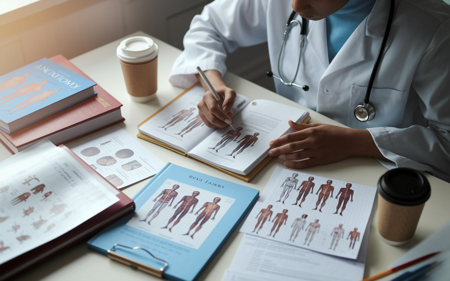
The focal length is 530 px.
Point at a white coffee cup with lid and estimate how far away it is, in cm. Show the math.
Location: (139, 67)
Opposite edges: (135, 36), (144, 102)
Span in the image = sqrt((144 - 135)^2 + (102 - 36)^2) = 67 px
Actual span ≈ 13.7 cm
Distance from the camera = focal length * actual span / span in the image = 530 * 13.7 / 67 = 108.4 cm
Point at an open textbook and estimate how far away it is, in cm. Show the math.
Location: (224, 139)
Opposite edges: (139, 130), (308, 119)
Span in the image = sqrt((308 - 139)^2 + (130 - 119)^2) = 169 px
Actual span ≈ 33.2 cm
Distance from the camera = focal length * actual span / span in the image = 530 * 33.2 / 169 = 104.1 cm
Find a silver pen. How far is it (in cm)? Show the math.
Location: (211, 89)
Opposite edges: (198, 66), (235, 130)
Span in the image = sqrt((235 - 198)^2 + (130 - 66)^2) = 74 px
Actual span ≈ 14.8 cm
Distance from the camera = focal length * actual span / span in the image = 530 * 14.8 / 74 = 106.0 cm
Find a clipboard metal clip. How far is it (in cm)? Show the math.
Location: (136, 262)
Opposite edges: (107, 250), (164, 270)
Span in the image = sqrt((164 - 107)^2 + (270 - 250)^2) = 60 px
Actual span ≈ 9.1 cm
Distance from the camera = focal length * actual span / span in the image = 530 * 9.1 / 60 = 80.4 cm
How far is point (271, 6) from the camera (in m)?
1.197
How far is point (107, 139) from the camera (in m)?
1.018
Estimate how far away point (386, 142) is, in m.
0.979
